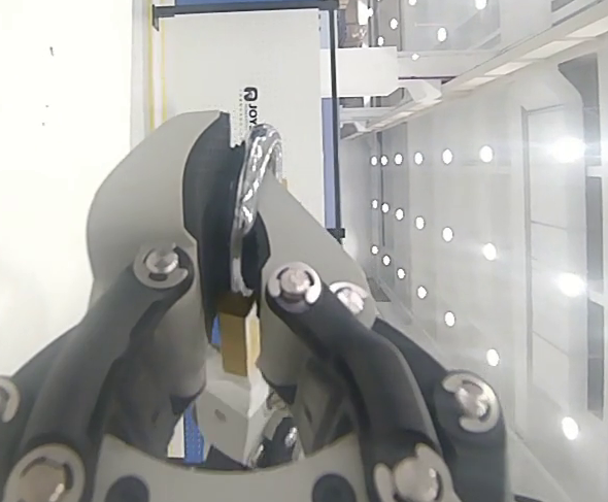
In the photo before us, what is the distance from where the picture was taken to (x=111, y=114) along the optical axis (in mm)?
523

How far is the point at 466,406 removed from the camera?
0.08 meters

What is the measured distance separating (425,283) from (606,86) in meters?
4.07

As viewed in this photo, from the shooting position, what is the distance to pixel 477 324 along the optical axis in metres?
6.80

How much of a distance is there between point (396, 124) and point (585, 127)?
10.550 feet

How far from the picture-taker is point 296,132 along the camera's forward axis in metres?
2.97

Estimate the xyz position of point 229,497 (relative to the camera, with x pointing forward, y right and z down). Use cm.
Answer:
(6.6, -0.9, 3.1)

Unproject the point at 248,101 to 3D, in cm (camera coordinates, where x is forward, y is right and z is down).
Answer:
(292.9, -33.1, -91.0)

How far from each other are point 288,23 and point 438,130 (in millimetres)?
4348

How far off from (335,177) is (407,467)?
3034 mm

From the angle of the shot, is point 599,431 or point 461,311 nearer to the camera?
point 599,431

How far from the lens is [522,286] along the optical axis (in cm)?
575.9

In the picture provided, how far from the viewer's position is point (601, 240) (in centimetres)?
461.2

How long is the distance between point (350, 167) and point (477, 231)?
81.89 inches

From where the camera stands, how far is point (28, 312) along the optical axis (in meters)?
0.37

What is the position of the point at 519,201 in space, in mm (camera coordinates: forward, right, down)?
(5550, 2323, -542)

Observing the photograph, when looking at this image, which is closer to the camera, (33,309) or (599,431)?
(33,309)

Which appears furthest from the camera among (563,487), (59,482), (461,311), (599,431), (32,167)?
(461,311)

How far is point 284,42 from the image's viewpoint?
2851 mm

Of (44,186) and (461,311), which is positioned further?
(461,311)

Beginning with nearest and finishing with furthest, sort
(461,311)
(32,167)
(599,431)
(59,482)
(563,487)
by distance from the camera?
(59,482)
(32,167)
(599,431)
(563,487)
(461,311)

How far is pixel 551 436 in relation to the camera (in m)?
5.72

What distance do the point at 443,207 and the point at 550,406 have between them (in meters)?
2.67
